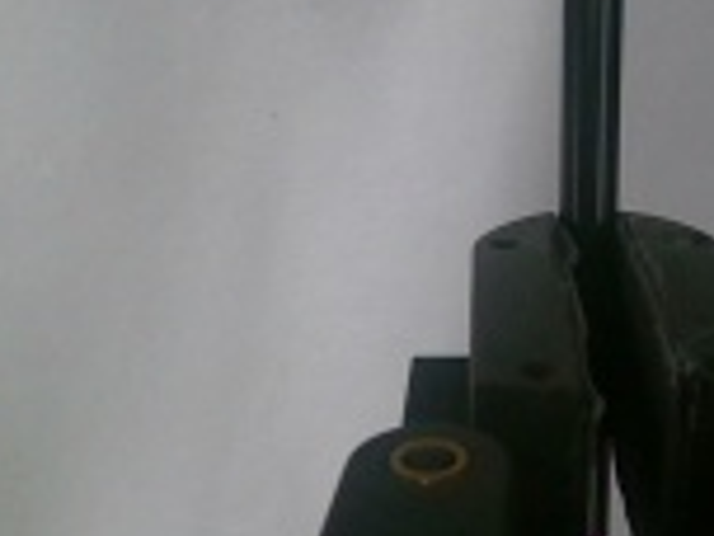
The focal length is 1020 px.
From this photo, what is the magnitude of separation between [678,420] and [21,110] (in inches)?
5.04

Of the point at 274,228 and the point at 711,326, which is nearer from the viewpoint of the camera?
the point at 711,326

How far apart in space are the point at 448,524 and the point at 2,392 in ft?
0.404

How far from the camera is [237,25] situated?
0.172 meters

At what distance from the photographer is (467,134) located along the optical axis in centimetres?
17.5

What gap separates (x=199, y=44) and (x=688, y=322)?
0.112 meters

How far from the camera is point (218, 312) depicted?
174 mm

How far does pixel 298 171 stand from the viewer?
0.570ft

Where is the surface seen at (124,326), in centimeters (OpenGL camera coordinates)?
(-3.7, -1.0, -17.3)

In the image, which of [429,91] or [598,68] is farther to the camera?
[429,91]

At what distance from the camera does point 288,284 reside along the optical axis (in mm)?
174

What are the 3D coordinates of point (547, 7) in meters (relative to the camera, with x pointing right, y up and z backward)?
(0.033, 0.045, -0.175)

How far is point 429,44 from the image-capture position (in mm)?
174

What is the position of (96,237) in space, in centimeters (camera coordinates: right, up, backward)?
(-4.2, 0.5, -17.2)

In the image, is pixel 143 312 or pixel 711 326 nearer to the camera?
pixel 711 326

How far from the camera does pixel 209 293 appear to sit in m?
0.174

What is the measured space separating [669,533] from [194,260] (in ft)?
0.362

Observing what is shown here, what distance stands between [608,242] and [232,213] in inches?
3.32

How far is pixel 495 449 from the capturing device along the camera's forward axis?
73mm

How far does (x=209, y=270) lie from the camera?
6.83 inches
